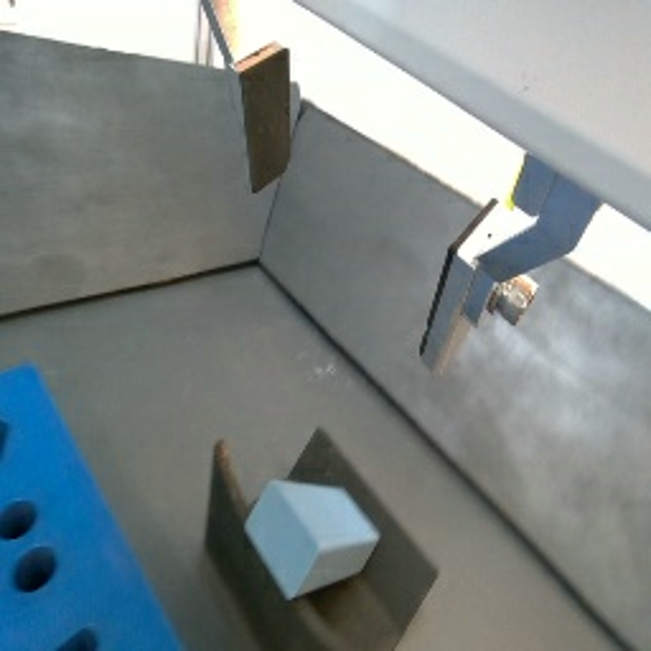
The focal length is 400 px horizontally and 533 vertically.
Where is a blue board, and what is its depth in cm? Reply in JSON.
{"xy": [72, 581], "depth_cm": 19.2}
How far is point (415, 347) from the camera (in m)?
0.432
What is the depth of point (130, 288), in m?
0.447
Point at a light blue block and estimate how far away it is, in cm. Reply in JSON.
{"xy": [308, 537], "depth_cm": 20.0}
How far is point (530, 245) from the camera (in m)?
0.089
